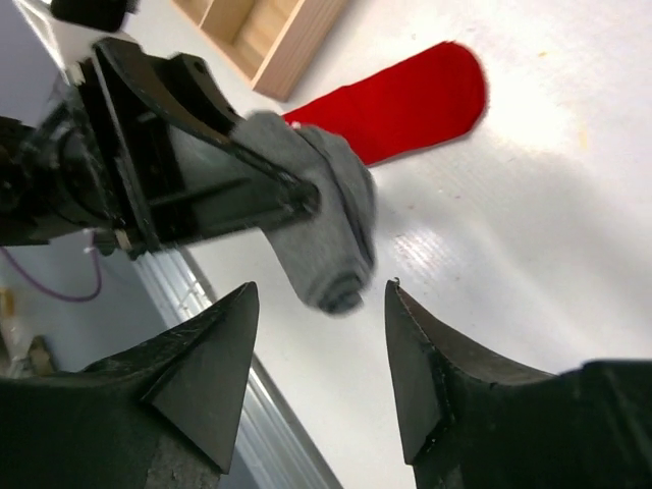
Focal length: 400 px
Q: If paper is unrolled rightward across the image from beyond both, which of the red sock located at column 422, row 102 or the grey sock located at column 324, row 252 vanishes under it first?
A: The grey sock.
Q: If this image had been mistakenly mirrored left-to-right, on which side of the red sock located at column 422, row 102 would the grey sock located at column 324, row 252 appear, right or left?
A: Right.
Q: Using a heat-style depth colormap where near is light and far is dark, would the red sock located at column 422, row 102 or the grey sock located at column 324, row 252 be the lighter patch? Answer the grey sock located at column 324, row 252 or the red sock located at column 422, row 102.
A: The grey sock.
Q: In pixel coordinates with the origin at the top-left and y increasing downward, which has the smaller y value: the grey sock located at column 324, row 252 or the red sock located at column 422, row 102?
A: The red sock.
